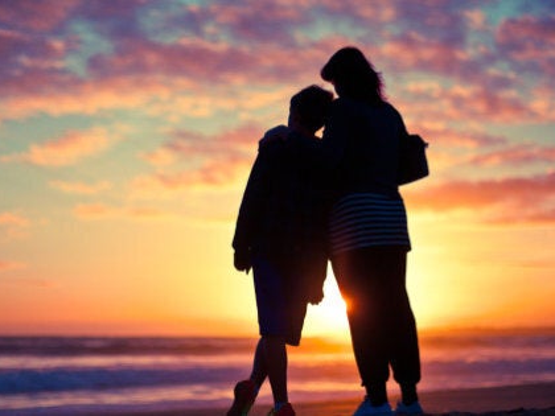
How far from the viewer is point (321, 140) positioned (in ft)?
13.1

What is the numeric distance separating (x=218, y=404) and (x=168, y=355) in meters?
12.2

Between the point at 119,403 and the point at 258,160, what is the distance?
5.14 meters

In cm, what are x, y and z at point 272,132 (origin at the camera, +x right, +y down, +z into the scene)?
(-2, -38, 396)

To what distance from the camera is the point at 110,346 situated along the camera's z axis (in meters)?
24.3

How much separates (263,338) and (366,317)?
1.74ft

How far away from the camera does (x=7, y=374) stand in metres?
11.7

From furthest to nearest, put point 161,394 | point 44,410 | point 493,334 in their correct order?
point 493,334
point 161,394
point 44,410

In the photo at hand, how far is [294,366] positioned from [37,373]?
396 centimetres

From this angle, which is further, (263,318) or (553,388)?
(553,388)

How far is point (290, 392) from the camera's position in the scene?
363 inches

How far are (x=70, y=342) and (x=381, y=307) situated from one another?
23.0m

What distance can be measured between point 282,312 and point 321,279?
0.96 ft

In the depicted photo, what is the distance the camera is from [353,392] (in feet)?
29.6

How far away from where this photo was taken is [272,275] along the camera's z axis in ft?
12.7

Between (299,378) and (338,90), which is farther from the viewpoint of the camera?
(299,378)

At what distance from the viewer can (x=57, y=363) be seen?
14339 mm

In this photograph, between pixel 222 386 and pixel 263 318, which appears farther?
pixel 222 386

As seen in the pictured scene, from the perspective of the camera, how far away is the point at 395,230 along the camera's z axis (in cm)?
392

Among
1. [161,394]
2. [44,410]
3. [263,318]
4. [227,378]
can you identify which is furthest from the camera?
[227,378]

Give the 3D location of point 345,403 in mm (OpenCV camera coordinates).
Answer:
(655, 1881, 7530)

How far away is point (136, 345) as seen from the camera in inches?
985

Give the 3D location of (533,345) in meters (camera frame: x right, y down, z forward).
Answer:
(8.15, 4.38, 24.88)
